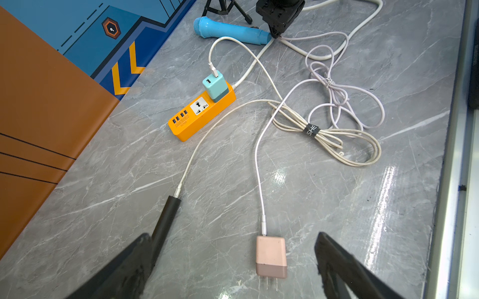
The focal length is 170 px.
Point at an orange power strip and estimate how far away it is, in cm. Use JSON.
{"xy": [202, 113], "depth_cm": 35.9}
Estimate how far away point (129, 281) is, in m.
0.074
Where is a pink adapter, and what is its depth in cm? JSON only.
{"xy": [270, 255], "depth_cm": 23.2}
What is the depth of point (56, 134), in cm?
43.1
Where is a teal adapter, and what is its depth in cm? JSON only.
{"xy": [215, 86], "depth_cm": 32.8}
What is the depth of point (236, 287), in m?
0.250
